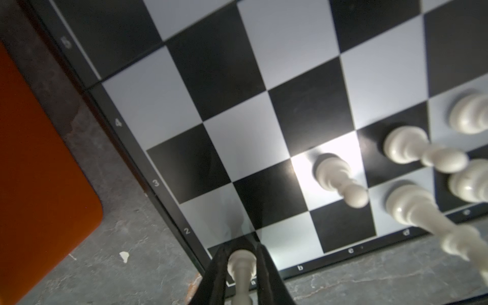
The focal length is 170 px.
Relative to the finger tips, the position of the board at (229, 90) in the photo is higher.
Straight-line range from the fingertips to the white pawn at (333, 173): 63 millimeters.
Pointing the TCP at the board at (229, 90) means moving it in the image up.
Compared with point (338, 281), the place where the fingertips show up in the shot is higher.
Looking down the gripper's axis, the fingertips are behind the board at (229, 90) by 16 millimeters.
